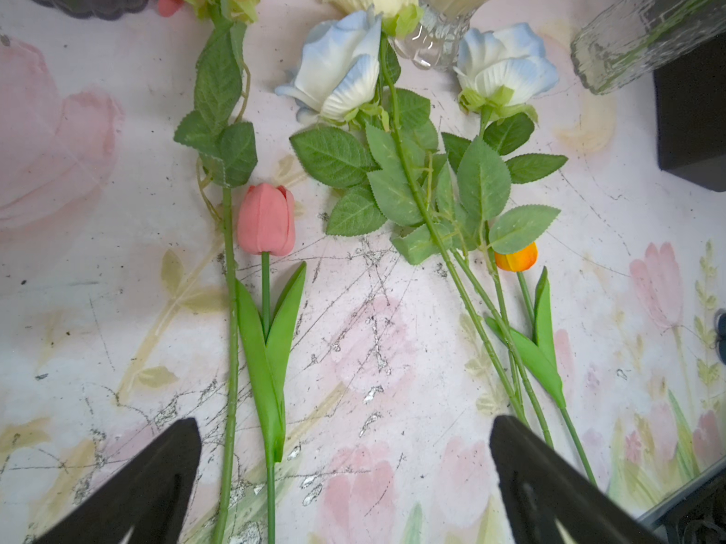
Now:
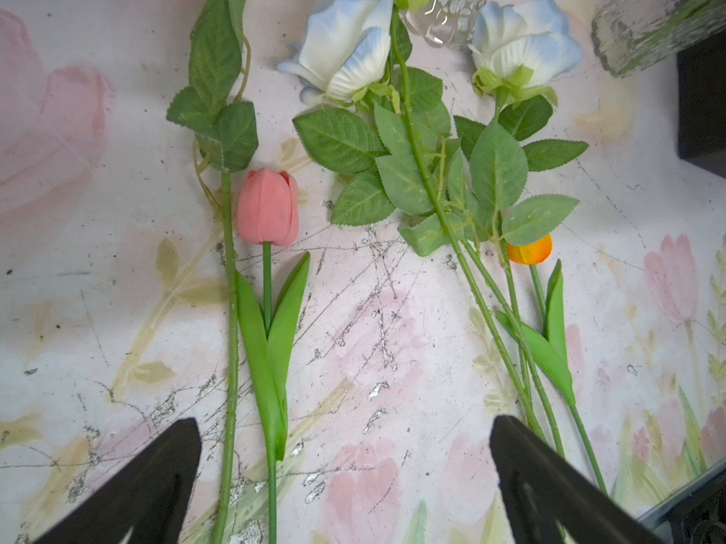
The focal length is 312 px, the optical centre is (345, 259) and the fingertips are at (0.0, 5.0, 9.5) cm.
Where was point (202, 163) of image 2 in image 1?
[205, 179]
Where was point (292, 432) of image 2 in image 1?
[289, 435]
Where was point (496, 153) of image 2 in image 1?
[481, 167]
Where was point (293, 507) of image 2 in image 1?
[291, 509]
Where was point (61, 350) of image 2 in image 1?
[70, 355]
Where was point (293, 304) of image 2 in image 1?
[291, 311]
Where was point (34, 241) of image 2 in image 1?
[47, 253]
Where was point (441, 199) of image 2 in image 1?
[430, 211]
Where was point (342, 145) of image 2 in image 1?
[336, 161]
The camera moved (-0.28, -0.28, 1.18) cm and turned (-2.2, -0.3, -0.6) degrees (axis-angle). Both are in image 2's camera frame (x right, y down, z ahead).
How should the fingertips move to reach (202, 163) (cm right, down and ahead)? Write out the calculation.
Match in image 1: (205, 179)
Lens distortion: small
With the camera's turn undone = (205, 179) rotated by (2.2, 0.3, 0.6) degrees = (206, 165)
Disparity in x = 206 - 202 = 4 px, too small to triangulate
Depth by eye ≈ 17.6 cm
Right of the camera ≈ -8.1 cm
Down from the camera ≈ -5.1 cm
Offset = (right, down, depth) - fingertips = (-8.1, -5.1, 17.6) - (0.0, 5.0, 9.5) = (-8.1, -10.1, 8.1) cm
Would closing now pinch that exact spot? no
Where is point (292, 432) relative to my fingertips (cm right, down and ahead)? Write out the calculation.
Match in image 1: (289, 435)
Lens distortion: small
With the camera's turn undone = (289, 435) rotated by (2.2, 0.3, 0.6) degrees = (290, 419)
Disparity in y = 419 - 432 = -13 px
Pixels from centre = 419 - 259 = 160 px
Depth = (focal length · move down - pixels from centre · move ahead) / disparity = (312 · (-0.28) - 160 · 1.18) / (-13) = (-87.36 - 188.8) / (-13) = -276.16 / (-13) = 21.2 cm
Right of the camera ≈ -3.6 cm
Down from the camera ≈ 11.0 cm
Offset = (right, down, depth) - fingertips = (-3.6, 11.0, 21.2) - (0.0, 5.0, 9.5) = (-3.6, 6.0, 11.7) cm
Would closing now pinch that exact spot? no
